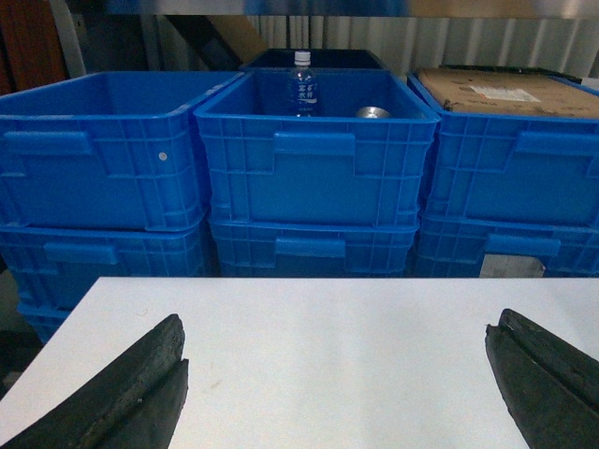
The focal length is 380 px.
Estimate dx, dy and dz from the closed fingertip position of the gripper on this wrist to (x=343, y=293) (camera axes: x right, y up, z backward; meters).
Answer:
(0.038, -0.054, -0.399)

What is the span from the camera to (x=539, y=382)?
0.084 meters

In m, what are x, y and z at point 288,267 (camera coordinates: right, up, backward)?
(-0.029, -0.051, -0.585)

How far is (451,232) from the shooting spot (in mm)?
580

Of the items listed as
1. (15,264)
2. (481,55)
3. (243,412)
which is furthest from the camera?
(481,55)

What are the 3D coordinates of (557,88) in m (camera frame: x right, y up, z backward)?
(0.474, 0.279, -0.712)

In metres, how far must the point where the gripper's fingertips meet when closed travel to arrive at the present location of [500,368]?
0.065

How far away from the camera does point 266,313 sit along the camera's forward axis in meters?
0.466

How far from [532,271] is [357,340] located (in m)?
0.353

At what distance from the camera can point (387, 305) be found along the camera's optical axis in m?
0.480

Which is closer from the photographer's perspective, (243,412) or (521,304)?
(243,412)

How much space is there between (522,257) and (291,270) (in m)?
0.363

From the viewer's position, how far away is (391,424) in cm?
34.1

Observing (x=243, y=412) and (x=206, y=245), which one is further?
(x=206, y=245)

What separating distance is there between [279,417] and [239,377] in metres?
0.062

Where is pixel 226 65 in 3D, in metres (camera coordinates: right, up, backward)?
(-0.264, 0.553, -1.223)

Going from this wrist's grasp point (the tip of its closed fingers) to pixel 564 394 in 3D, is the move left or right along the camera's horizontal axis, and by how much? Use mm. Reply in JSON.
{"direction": "right", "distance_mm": 45}

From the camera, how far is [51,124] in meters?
0.449

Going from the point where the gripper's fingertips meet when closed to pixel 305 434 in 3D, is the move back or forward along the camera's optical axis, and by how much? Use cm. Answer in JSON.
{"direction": "forward", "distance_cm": 23.2}

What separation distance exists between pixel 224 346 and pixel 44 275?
34.7 centimetres

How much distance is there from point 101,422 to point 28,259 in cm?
61.7

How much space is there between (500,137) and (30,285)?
0.723 meters

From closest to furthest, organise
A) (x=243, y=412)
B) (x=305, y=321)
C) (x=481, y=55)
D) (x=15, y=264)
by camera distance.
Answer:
(x=243, y=412)
(x=305, y=321)
(x=15, y=264)
(x=481, y=55)

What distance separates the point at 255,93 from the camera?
81.1 centimetres

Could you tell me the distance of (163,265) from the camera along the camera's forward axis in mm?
541

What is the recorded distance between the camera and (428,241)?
59.5cm

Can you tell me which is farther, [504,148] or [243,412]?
[504,148]
